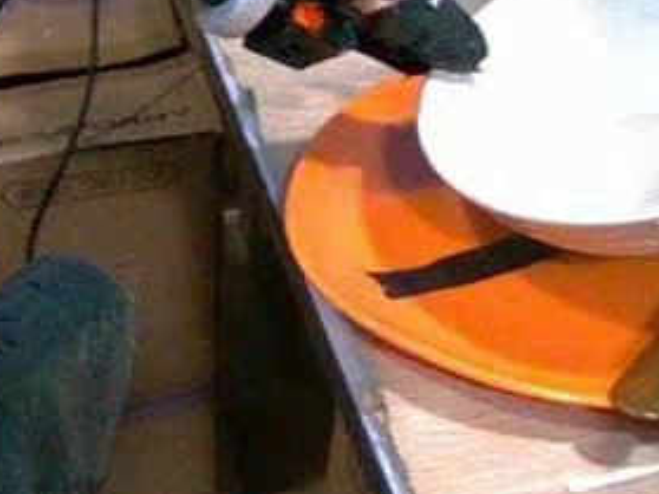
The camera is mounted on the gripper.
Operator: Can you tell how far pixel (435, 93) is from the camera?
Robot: 36.5 centimetres.
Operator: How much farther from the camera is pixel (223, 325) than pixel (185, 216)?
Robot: My estimate is 11.4 centimetres.
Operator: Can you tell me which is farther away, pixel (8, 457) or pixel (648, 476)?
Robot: Pixel (648, 476), I'd say.
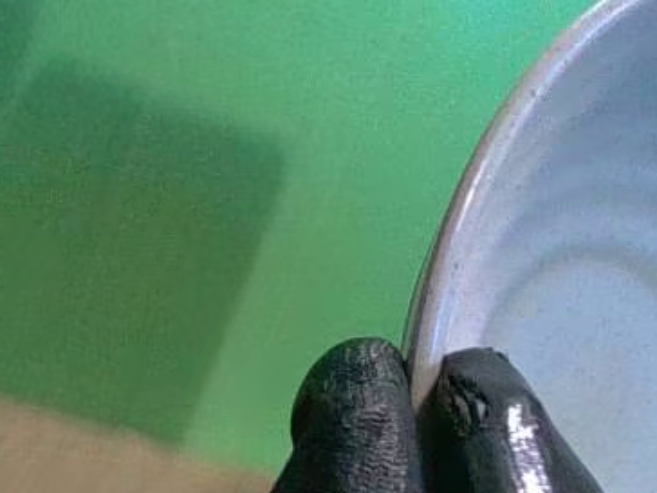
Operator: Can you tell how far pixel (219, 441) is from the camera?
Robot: 40.1 centimetres.
